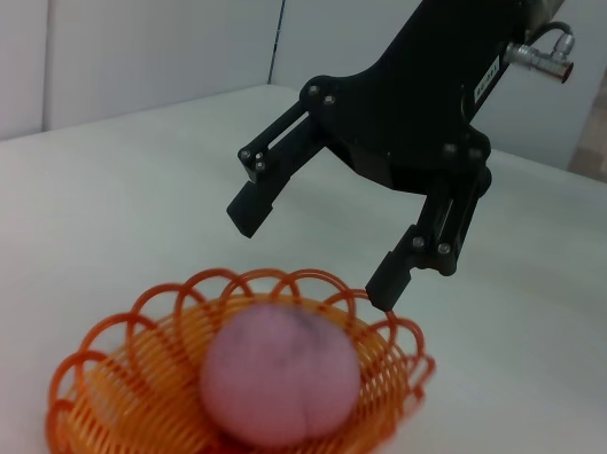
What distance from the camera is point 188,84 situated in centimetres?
71.4

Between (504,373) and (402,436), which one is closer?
(402,436)

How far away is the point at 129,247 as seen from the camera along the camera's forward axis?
0.416 metres

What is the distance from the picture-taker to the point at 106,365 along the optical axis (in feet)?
0.875

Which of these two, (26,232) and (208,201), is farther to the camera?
(208,201)

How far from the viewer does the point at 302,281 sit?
1.373 feet

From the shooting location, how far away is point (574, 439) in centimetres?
32.9

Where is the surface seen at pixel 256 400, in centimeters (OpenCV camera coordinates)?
(-1.8, 6.5, 25.9)

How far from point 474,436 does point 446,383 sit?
3.8cm

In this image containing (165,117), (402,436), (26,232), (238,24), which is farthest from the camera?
(238,24)

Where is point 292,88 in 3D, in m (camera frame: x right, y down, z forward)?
(-0.014, -0.169, 0.860)

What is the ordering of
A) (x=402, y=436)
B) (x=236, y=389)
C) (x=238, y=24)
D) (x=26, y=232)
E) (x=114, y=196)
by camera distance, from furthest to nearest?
(x=238, y=24) → (x=114, y=196) → (x=26, y=232) → (x=402, y=436) → (x=236, y=389)

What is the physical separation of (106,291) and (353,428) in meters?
0.157

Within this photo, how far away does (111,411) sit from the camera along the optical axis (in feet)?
0.851

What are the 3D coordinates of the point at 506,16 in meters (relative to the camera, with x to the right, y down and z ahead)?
(0.074, -0.077, 0.260)

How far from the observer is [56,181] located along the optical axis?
1.579ft

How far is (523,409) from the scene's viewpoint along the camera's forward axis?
1.126 ft

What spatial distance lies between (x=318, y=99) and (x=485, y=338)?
0.199m

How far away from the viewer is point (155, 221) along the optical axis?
0.454 m

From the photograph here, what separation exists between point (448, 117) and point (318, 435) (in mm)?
130

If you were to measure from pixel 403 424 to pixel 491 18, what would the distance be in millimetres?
175

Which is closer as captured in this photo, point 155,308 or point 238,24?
point 155,308

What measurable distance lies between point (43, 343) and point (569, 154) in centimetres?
63.5
